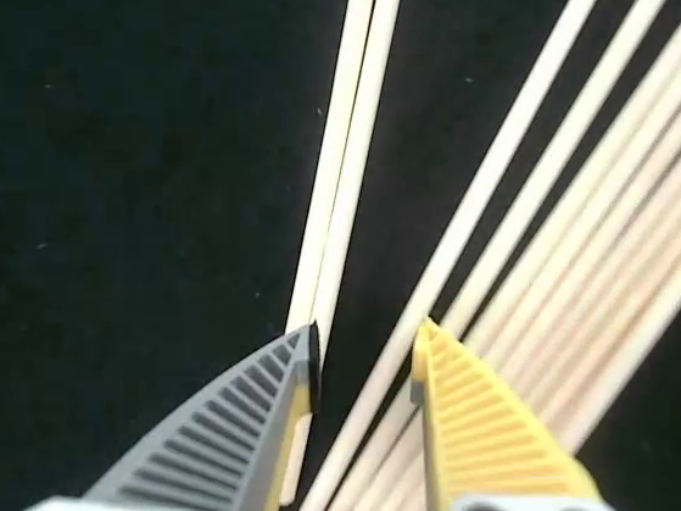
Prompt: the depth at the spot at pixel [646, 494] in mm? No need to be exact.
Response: approx. 153 millimetres

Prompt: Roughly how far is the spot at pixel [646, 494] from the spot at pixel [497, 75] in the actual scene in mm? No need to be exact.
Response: approx. 121 millimetres

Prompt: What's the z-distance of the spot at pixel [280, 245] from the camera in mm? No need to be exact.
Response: approx. 142 millimetres

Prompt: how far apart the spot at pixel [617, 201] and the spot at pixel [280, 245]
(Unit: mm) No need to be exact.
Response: approx. 86 millimetres

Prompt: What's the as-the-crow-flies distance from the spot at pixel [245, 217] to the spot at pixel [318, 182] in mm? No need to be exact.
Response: approx. 21 millimetres

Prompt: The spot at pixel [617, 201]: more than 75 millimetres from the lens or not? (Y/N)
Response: Y

